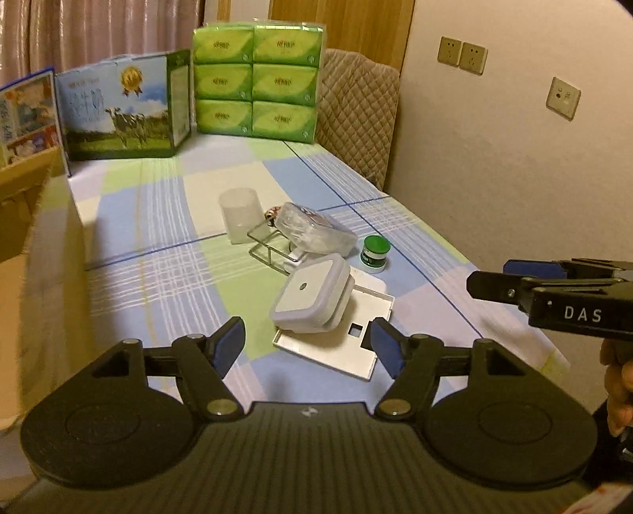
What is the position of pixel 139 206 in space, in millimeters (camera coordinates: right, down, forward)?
(-250, -64, 379)

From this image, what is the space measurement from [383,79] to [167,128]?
65.4 centimetres

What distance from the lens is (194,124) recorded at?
0.631 meters

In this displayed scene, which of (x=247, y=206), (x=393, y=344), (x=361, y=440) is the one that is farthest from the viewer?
(x=247, y=206)

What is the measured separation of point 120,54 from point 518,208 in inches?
66.28

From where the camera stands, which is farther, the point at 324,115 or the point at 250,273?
the point at 324,115

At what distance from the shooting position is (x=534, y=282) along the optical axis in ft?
0.420

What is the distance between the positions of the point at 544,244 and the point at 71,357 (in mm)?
938

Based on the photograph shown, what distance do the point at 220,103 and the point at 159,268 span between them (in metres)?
0.414

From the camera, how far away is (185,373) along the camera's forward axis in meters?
0.073

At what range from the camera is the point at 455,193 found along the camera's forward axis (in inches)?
33.45

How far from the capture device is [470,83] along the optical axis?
0.671 m

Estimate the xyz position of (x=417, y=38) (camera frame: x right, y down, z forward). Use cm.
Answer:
(36.1, -71.1, 75.3)

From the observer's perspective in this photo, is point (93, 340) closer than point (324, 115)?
Yes

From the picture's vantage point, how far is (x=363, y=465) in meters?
0.043

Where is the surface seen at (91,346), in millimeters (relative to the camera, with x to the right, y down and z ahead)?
(-194, 86, 201)

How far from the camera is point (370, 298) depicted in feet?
0.934

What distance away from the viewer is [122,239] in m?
0.326

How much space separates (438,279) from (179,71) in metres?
0.555

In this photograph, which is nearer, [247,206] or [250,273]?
[250,273]

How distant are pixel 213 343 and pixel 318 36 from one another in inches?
21.87

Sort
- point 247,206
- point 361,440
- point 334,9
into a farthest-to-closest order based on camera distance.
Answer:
point 334,9, point 247,206, point 361,440

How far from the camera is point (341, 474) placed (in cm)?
4.1
